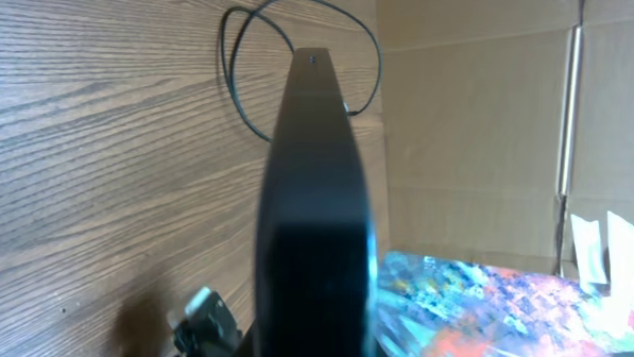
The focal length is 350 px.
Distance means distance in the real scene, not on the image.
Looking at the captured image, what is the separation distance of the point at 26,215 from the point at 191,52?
0.23 meters

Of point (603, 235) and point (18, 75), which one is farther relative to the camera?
point (603, 235)

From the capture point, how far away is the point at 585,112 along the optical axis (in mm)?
759

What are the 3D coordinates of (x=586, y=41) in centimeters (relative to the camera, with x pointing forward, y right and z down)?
(72.4, 57.4, -29.1)

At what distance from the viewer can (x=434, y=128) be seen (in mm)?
921

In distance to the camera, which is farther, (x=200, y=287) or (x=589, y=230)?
(x=589, y=230)

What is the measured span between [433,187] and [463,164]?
0.10m

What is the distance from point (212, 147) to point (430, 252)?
0.80m

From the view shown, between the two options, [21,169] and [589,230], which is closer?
[21,169]

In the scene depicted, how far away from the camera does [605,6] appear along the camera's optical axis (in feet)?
2.28

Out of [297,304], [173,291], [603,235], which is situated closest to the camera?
[297,304]

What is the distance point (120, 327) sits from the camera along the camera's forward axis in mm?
339

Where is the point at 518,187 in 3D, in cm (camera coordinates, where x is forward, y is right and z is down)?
(86.6, 50.9, 2.3)

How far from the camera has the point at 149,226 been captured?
361 mm

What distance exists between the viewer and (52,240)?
285 millimetres

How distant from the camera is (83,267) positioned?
30.6cm

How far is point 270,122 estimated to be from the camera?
1.751 feet

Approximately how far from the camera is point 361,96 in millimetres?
840

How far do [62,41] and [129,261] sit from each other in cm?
20.8

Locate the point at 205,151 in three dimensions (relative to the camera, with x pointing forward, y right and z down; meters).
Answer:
(0.423, -0.137, -0.033)

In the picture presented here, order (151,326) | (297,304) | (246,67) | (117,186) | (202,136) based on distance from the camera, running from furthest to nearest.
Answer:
(246,67)
(202,136)
(151,326)
(117,186)
(297,304)

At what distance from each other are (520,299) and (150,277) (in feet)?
3.16

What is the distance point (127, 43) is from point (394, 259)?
95.5cm
